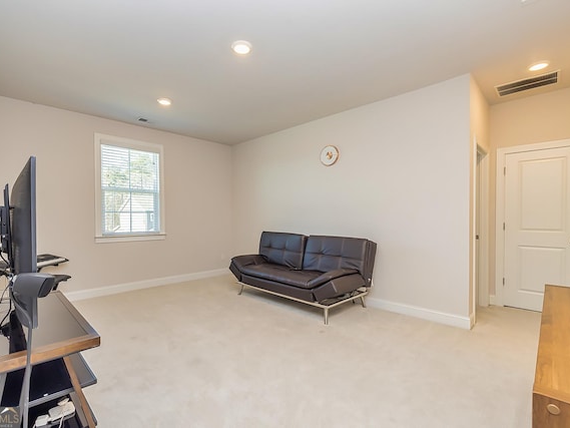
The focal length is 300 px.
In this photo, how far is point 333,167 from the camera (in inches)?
161

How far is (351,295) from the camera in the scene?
3.57m

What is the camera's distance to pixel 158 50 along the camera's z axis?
242 centimetres

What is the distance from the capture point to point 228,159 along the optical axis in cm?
573

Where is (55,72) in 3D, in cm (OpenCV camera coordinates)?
(-218, -134, 276)

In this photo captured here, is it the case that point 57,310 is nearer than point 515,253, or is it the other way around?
point 57,310

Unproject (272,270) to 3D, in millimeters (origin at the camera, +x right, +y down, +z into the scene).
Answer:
(-155, 706, 3732)

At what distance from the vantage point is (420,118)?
3.29 meters

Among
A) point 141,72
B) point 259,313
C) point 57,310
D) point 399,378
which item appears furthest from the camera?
point 259,313

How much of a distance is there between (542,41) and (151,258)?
511 cm

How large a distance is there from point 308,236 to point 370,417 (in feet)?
8.92

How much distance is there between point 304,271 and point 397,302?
3.76ft

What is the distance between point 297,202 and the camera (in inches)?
180

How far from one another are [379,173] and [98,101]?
347cm

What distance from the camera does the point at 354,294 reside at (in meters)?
3.64

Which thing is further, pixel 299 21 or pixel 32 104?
pixel 32 104

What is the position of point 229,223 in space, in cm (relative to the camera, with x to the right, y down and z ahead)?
(-108, 18, 575)

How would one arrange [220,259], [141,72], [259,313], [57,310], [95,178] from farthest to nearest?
1. [220,259]
2. [95,178]
3. [259,313]
4. [141,72]
5. [57,310]

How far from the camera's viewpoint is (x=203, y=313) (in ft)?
11.0

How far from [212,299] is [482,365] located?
294 centimetres

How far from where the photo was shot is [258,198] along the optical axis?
5228 millimetres

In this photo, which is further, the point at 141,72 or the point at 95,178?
the point at 95,178

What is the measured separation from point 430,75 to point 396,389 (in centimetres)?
279
